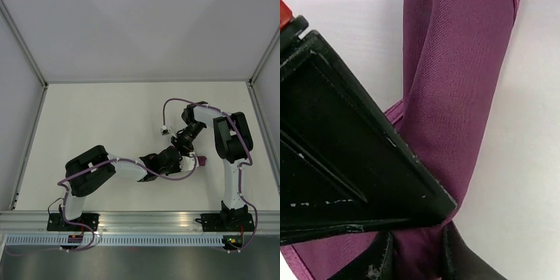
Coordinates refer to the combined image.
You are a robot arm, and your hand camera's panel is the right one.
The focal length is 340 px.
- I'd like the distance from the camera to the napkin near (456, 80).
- About 132 mm.
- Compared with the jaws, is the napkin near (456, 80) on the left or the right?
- Right.
